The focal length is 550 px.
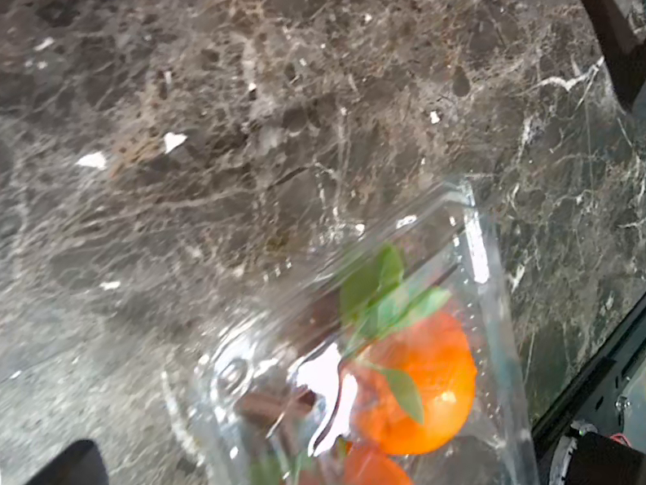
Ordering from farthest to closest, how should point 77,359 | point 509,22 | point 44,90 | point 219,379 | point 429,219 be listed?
point 509,22
point 429,219
point 219,379
point 77,359
point 44,90

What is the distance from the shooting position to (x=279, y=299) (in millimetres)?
243

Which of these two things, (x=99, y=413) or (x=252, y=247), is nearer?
(x=99, y=413)

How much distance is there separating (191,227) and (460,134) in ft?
0.551

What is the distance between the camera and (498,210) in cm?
34.2

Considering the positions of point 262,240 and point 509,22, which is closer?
point 262,240

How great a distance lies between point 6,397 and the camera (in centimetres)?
18.5

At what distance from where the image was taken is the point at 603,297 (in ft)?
1.505

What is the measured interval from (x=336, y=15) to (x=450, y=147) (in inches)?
4.04

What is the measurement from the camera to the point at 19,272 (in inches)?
7.08

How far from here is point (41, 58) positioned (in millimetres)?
171

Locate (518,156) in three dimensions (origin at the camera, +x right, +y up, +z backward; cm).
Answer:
(13.0, 5.4, -35.0)

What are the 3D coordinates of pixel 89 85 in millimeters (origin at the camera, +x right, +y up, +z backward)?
(-76, 49, -181)

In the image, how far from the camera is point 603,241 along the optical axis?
44.7 centimetres

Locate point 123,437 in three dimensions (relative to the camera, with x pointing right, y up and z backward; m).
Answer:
(-0.069, -0.062, -0.211)

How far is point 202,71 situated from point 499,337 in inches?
9.83

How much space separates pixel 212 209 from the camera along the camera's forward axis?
217mm

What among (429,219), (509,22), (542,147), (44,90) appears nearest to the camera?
(44,90)

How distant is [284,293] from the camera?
0.246 meters

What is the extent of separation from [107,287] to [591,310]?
0.388 m

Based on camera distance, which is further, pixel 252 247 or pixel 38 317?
pixel 252 247

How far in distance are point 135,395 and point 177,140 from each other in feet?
0.283

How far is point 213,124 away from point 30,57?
0.208 feet
